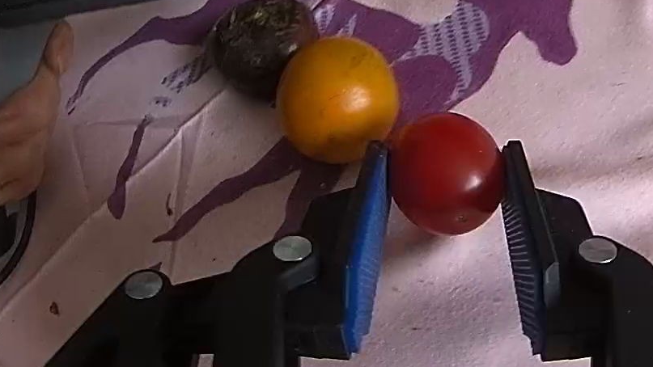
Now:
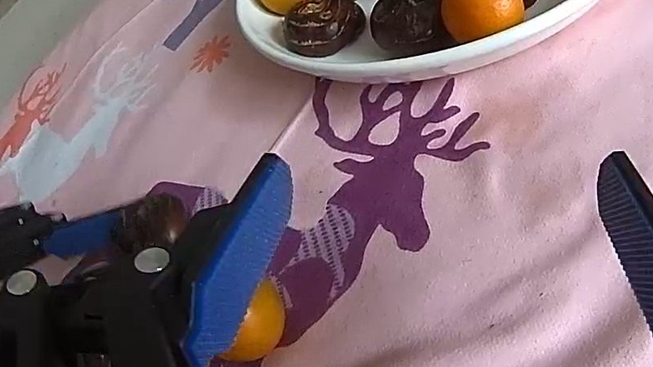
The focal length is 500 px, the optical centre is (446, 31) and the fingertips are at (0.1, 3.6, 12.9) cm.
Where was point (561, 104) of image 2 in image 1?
out of view
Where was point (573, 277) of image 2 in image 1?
out of view
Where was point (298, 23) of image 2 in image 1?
out of view
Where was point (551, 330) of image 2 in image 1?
out of view
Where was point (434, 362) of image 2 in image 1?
[575, 188]
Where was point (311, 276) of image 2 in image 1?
[428, 73]
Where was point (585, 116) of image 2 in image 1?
out of view
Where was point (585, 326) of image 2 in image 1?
out of view
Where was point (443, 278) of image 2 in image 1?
[589, 98]
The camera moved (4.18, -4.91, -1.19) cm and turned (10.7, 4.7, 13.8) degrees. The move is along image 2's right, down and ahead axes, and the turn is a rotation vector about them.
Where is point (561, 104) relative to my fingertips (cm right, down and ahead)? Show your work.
Match in image 1: out of view, so can't triangulate
Estimated depth: about 20.8 cm
Right of the camera = (x - centre x) * depth / focal length = (561 - 446) * 20.8 / 500 = 4.8 cm
Down from the camera = (y - centre y) * depth / focal length = (104 - 31) * 20.8 / 500 = 3.0 cm
Offset = (right, down, depth) - fingertips = (4.8, 3.0, 20.8) - (0.1, 3.6, 12.9) = (4.7, -0.6, 7.9) cm
Between the fingers? no
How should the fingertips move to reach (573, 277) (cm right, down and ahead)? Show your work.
Match in image 1: out of view, so can't triangulate
Estimated depth: about 15.0 cm
Right of the camera: about 4.3 cm
Down from the camera: about 8.3 cm
Offset = (right, down, depth) - fingertips = (4.3, 8.3, 15.0) - (0.1, 3.6, 12.9) = (4.2, 4.7, 2.1) cm
Between the fingers? no
